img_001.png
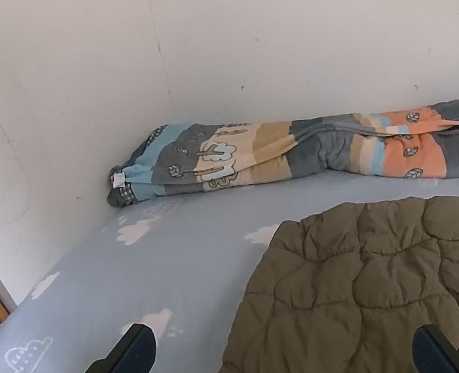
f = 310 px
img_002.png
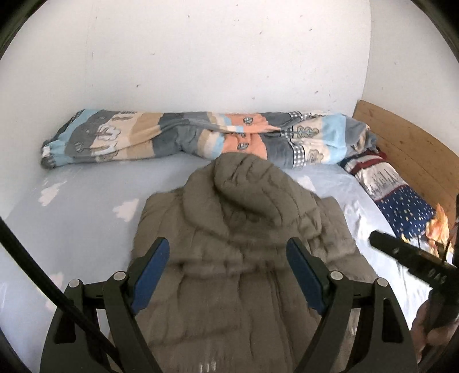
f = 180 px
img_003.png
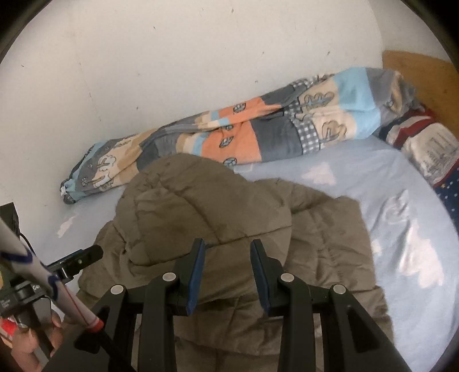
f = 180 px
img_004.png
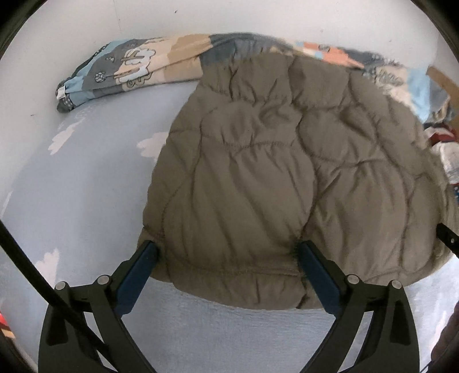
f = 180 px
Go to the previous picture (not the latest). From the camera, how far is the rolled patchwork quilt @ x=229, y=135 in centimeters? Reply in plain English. It's 50.4 cm away.
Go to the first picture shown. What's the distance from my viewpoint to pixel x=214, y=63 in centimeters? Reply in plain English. I'd estimate 125.7 cm.
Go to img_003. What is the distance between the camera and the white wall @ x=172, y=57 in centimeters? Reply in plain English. Roughly 72.2 cm from the viewpoint.
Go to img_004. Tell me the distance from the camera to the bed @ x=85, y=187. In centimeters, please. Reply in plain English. Around 22.3 cm.
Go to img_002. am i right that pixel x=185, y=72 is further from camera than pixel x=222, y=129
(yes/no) Yes
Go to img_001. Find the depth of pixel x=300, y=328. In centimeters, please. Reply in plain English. The depth is 25.3 cm.
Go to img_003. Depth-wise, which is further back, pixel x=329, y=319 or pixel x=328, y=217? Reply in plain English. That would be pixel x=328, y=217.
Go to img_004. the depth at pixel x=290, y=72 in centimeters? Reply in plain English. Around 17.3 cm.
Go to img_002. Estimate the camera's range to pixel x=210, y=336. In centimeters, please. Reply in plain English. About 18.1 cm.
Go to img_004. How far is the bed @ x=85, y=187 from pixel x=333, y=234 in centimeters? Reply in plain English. Around 33.3 cm.
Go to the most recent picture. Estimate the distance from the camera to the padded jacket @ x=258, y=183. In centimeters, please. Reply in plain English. The padded jacket @ x=258, y=183 sits about 11.6 cm away.
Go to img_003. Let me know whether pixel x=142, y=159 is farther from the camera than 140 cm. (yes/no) No
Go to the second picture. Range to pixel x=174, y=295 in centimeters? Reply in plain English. About 22.9 cm from the camera.
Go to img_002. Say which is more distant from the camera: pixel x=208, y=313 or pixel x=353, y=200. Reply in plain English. Pixel x=353, y=200 is further away.
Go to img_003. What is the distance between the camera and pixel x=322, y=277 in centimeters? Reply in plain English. It's about 14.9 cm away.
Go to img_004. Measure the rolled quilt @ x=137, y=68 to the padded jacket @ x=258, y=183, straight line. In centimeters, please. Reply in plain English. Around 51.4 cm.
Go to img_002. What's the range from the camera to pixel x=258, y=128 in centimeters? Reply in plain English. Looks like 70.3 cm.
